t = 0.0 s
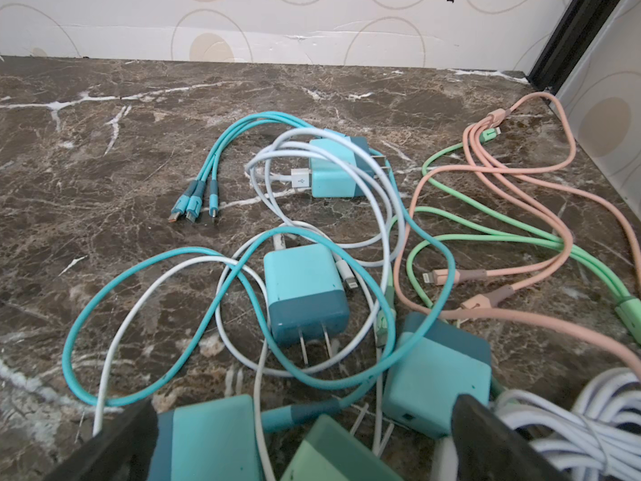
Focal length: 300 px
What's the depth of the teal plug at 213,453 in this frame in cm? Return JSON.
{"answer_cm": 11.7}
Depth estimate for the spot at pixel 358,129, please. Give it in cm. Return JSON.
{"answer_cm": 28.8}
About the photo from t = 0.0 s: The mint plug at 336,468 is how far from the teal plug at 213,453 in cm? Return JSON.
{"answer_cm": 4.9}
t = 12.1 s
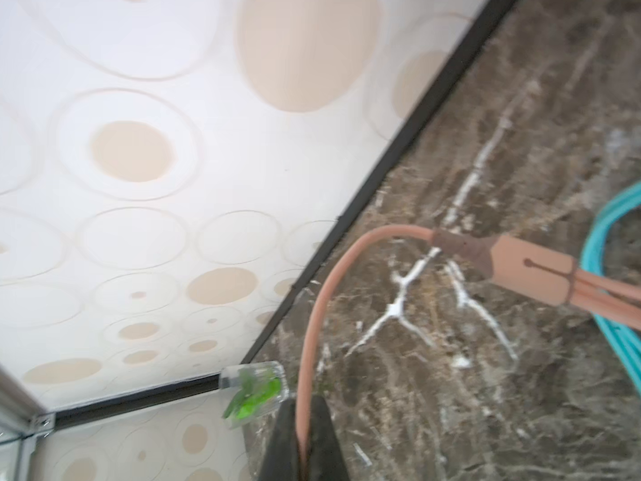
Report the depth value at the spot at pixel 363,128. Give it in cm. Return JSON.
{"answer_cm": 29.0}
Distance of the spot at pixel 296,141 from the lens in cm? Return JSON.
{"answer_cm": 27.8}
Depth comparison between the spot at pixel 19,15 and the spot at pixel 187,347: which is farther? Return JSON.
{"answer": "spot at pixel 187,347"}
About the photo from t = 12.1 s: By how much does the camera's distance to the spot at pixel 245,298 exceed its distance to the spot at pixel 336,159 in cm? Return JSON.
{"answer_cm": 18.2}
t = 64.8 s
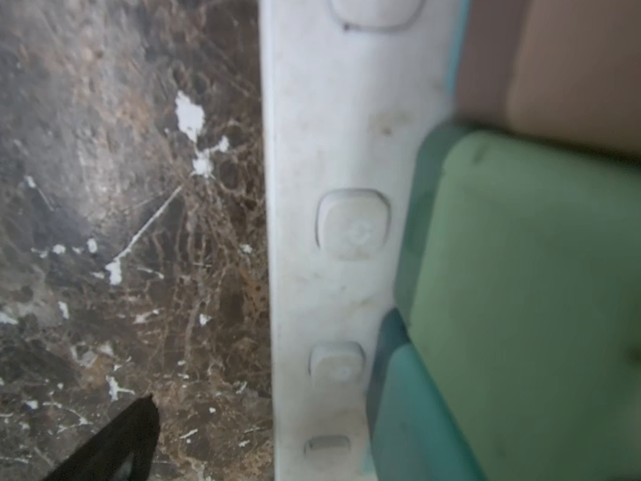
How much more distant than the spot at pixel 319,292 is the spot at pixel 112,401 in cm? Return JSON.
{"answer_cm": 5.3}
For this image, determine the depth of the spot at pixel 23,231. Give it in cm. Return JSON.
{"answer_cm": 8.7}
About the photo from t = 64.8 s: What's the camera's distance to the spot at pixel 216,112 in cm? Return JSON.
{"answer_cm": 8.0}
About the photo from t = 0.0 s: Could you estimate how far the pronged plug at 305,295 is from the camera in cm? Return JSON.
{"answer_cm": 15.6}
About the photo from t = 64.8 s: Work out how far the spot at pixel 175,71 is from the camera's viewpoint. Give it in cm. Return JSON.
{"answer_cm": 7.4}
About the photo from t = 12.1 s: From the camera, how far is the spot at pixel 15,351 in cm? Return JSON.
{"answer_cm": 38.1}
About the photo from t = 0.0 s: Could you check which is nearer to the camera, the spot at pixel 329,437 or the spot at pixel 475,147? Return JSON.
{"answer": "spot at pixel 329,437"}
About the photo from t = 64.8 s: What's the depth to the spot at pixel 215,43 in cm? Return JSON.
{"answer_cm": 7.3}
